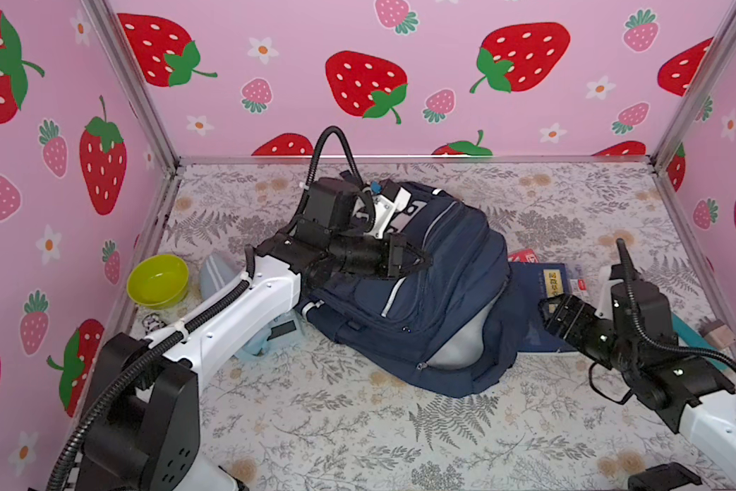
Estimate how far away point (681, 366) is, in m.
0.599
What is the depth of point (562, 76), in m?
1.109
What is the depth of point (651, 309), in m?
0.623
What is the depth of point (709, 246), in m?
1.115
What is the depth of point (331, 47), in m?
1.062
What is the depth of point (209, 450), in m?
0.827
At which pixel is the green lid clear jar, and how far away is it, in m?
(158, 286), 1.009 m
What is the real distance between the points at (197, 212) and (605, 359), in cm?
86.9
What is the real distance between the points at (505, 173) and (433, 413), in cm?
59.5
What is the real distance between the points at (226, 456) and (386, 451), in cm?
25.6
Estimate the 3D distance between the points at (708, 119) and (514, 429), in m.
0.784
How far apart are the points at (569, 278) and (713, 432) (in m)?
0.489
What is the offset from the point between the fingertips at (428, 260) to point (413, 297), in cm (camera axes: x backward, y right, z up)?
0.9, -2.5, -5.7
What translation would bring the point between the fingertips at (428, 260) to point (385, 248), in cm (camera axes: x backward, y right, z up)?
8.0, -6.6, 2.5
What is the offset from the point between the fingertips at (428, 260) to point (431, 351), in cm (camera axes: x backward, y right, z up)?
-0.7, 0.5, -14.3
